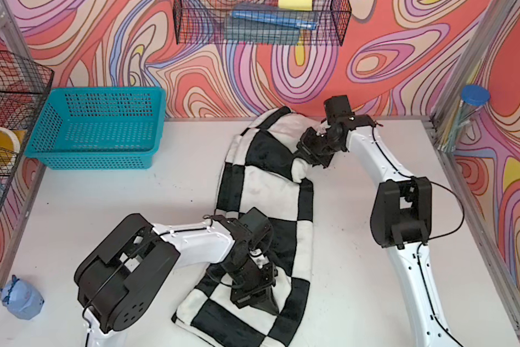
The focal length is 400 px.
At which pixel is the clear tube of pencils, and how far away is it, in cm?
(473, 97), 102.0 cm
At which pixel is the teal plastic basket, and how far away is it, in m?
(78, 129), 1.202 m
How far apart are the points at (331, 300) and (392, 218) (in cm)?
26.8
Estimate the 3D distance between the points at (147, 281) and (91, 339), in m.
0.142
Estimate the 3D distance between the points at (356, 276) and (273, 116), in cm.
51.3
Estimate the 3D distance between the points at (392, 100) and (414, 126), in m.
0.104
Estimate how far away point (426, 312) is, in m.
0.691
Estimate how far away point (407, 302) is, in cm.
71.5
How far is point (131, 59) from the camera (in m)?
1.107
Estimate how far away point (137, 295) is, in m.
0.499
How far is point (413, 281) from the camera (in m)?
0.714
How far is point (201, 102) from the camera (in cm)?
122.2
